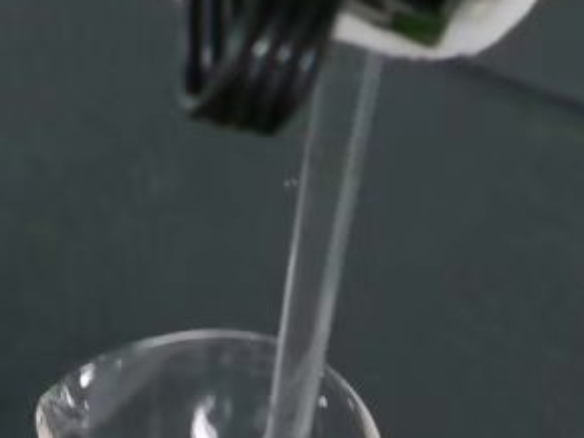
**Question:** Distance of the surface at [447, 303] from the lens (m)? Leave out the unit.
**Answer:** 0.417

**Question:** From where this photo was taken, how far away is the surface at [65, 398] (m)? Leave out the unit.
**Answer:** 0.262

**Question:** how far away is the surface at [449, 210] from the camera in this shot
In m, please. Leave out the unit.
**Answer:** 0.449

